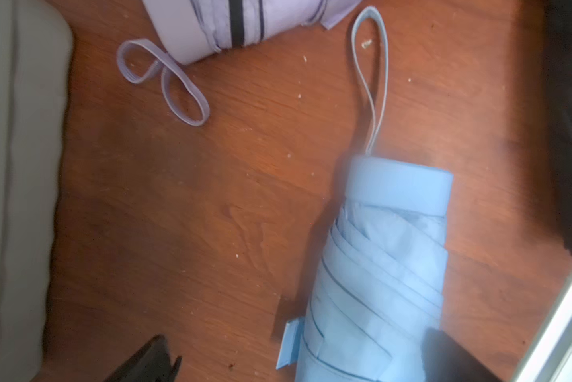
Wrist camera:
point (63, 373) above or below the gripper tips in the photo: Below
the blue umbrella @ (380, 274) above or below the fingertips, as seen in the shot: Above
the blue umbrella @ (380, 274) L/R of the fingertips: Right
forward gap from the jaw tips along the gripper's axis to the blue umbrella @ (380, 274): 36mm
